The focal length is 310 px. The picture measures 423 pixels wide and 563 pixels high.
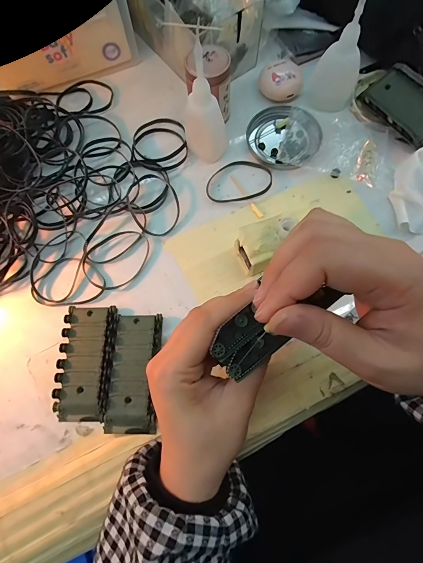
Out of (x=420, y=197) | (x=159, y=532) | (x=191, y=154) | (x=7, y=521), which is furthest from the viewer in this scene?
(x=191, y=154)

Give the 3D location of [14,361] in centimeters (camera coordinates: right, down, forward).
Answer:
(-18.0, 7.3, 28.0)

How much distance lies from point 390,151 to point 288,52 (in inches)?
7.00

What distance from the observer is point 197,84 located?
26.5 centimetres

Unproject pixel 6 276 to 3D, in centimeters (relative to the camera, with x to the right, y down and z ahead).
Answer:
(-20.3, -0.5, 30.3)

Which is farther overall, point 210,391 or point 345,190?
point 345,190

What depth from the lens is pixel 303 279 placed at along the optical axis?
0.140 meters

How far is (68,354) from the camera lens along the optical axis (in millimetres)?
267

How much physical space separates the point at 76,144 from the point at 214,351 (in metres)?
0.302

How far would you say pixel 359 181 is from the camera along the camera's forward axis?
1.026ft

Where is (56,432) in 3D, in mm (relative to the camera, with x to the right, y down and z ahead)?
(-132, 129, 261)

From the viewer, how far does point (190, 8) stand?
0.339 m

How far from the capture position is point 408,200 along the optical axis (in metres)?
0.294

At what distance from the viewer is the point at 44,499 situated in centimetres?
23.9

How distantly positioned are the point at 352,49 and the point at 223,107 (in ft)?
0.436

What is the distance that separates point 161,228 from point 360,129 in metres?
0.240

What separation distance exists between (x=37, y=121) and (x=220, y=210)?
0.228 metres

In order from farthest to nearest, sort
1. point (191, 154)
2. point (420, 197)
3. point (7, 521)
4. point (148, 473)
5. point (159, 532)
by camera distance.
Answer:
point (191, 154) > point (420, 197) > point (7, 521) > point (148, 473) > point (159, 532)

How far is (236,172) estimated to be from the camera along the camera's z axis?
330mm

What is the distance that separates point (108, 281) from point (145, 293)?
0.124 feet

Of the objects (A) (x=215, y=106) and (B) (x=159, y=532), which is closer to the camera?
(B) (x=159, y=532)

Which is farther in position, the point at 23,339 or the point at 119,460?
the point at 23,339

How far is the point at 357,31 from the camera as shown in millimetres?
281
